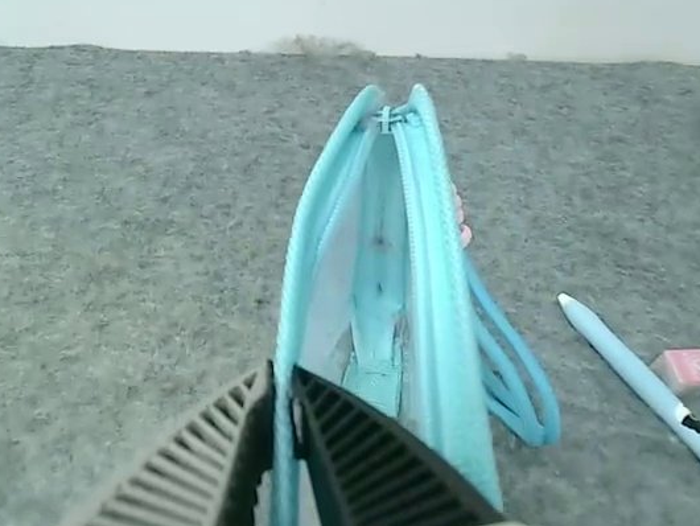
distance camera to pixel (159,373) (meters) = 0.34
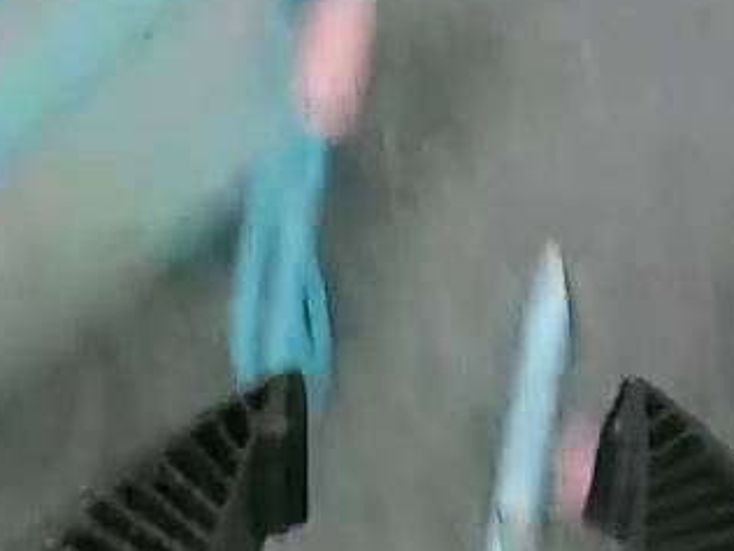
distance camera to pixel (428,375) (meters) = 0.28
